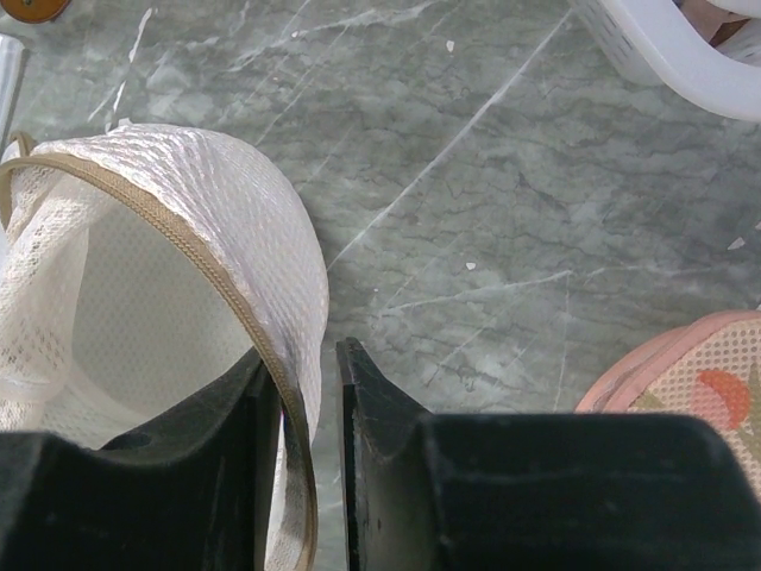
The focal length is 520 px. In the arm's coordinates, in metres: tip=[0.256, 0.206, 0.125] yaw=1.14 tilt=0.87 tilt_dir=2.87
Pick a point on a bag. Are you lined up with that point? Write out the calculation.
Bag: at (730, 369)
Where the gripper would land, going straight down: (362, 317)
Gap right in the image ~ 0.155 m
Gap up in the image ~ -0.017 m
Image right, in the arm's axes = (cos(yaw), sin(yaw)) = (cos(1.14), sin(1.14)) = (0.418, 0.909)
Image up, in the arm's axes = (-sin(yaw), cos(yaw)) = (-0.909, 0.418)
Move = gap right * image right + gap up * image up = 0.155 * (0.418, 0.909) + (-0.017) * (-0.909, 0.418) = (0.080, 0.134) m
Target = tip + move = (0.256, 0.206) + (0.080, 0.134) = (0.336, 0.340) m
Distance to move = sqrt(0.080**2 + 0.134**2) = 0.156 m
Lined up (within 0.02 m)? 0.156 >= 0.02, so no
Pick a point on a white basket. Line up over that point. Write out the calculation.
White basket: at (752, 80)
Where the gripper would land, going straight down: (362, 317)
Gap right in the image ~ 0.119 m
Gap up in the image ~ 0.073 m
Image right, in the arm's axes = (cos(yaw), sin(yaw)) = (cos(1.14), sin(1.14)) = (0.418, 0.909)
Image up, in the arm's axes = (-sin(yaw), cos(yaw)) = (-0.909, 0.418)
Move = gap right * image right + gap up * image up = 0.119 * (0.418, 0.909) + 0.073 * (-0.909, 0.418) = (-0.017, 0.139) m
Target = tip + move = (0.256, 0.206) + (-0.017, 0.139) = (0.239, 0.345) m
Distance to move = sqrt((-0.017)**2 + 0.139**2) = 0.140 m
Lined up already (within 0.02 m)? 0.140 >= 0.02, so no
